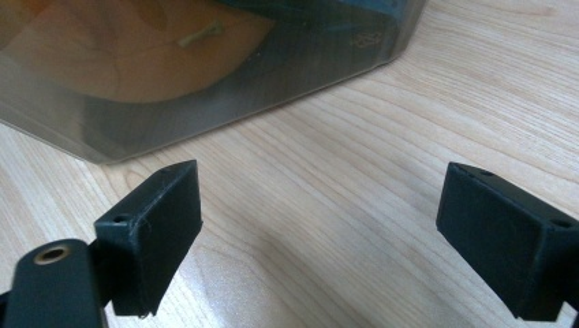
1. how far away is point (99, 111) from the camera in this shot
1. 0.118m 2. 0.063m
1. 0.118m
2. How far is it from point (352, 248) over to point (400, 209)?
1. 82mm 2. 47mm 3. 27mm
3. 27mm
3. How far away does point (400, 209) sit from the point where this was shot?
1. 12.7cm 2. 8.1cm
1. 12.7cm
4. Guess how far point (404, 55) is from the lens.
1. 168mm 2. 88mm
1. 168mm
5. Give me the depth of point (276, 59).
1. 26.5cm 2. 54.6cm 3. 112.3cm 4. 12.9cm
4. 12.9cm
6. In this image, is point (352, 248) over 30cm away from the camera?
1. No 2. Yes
1. No
